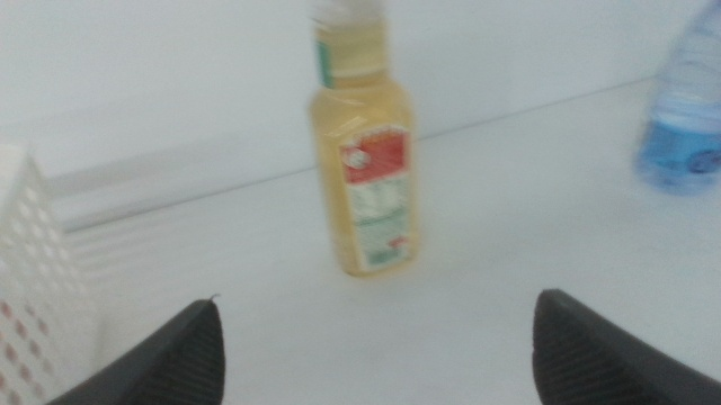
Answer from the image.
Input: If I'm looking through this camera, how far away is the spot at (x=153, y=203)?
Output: 48.0cm
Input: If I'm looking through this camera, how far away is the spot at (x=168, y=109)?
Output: 43.1cm
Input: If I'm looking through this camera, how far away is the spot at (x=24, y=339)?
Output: 23.9cm
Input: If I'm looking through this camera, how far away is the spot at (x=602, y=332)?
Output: 9.3cm
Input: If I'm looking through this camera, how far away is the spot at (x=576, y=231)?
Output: 40.6cm
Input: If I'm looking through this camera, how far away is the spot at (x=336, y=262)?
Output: 40.6cm
